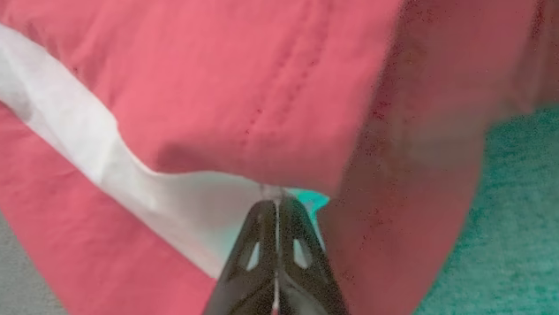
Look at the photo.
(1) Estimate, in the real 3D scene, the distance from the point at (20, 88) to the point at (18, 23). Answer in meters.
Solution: 0.026 meters
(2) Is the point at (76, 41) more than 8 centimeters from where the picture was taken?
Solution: yes
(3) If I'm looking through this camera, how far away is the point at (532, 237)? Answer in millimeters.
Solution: 83 millimeters
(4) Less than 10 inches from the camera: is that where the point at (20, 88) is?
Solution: yes
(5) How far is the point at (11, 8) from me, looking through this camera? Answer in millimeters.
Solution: 174 millimeters
